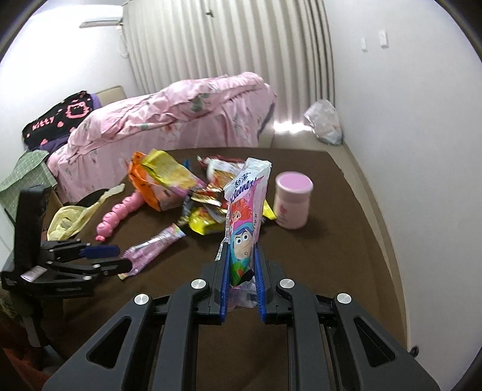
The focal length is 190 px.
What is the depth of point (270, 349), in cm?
13.5
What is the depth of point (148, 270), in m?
0.215
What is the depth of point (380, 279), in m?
0.175
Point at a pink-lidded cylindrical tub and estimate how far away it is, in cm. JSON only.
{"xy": [293, 186], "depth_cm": 23.5}
